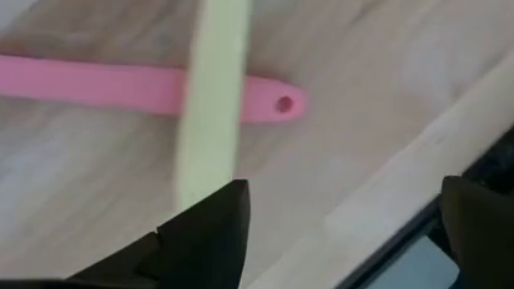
from the fingertips, is the pink spatula at <66, 86> under 17 centimetres away
Answer:
yes
How far away is the cream stick at <215, 41> from the hand's fingertips?
Answer:
6.0 centimetres
